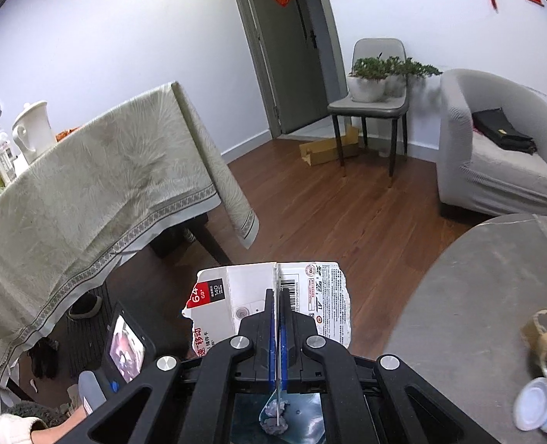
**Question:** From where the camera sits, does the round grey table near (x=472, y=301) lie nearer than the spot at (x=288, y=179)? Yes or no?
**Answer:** Yes.

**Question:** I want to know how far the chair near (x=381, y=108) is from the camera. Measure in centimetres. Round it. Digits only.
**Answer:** 97

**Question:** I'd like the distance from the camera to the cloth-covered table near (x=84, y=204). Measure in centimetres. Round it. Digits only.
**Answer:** 33

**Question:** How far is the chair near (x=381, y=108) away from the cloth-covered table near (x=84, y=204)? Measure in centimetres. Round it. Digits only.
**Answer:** 119

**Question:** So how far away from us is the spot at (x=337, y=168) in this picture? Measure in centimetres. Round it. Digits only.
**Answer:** 146

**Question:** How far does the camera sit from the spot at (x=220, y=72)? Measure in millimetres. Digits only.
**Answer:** 1647

